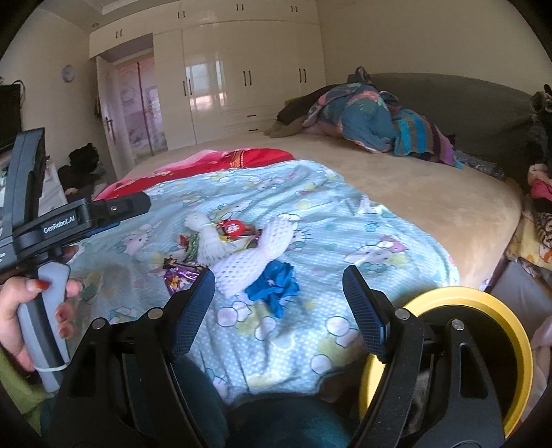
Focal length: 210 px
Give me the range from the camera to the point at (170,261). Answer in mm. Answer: About 314 mm.
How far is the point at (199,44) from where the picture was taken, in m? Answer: I'd estimate 1.912 m.
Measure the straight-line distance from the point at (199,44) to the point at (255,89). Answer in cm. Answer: Straight line: 103.4 cm.
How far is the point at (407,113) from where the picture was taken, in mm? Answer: About 967 mm from the camera.
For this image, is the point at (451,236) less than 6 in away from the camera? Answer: No.
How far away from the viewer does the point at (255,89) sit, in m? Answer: 2.464 m.
